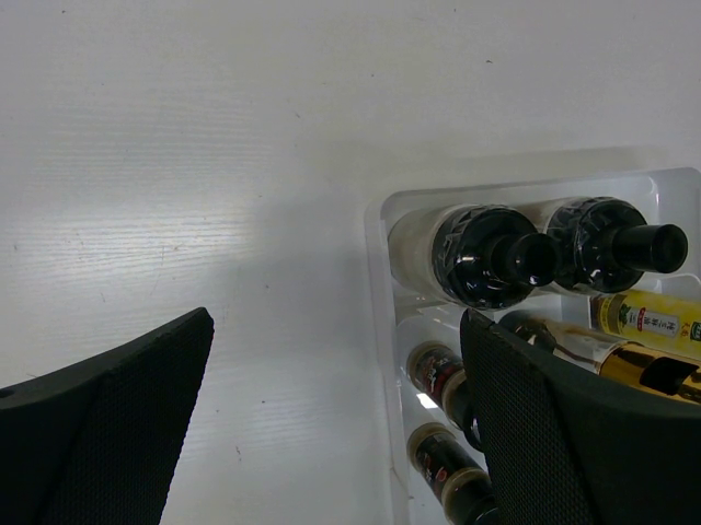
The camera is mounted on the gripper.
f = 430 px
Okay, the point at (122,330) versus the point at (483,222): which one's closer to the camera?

the point at (483,222)

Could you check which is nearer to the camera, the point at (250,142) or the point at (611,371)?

the point at (611,371)

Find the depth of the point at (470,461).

roughly 29.6cm

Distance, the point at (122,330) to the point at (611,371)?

roughly 30.9cm

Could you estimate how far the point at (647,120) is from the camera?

roughly 37.0cm

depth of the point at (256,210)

roughly 31.0cm

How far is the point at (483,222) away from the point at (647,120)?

roughly 26.1cm

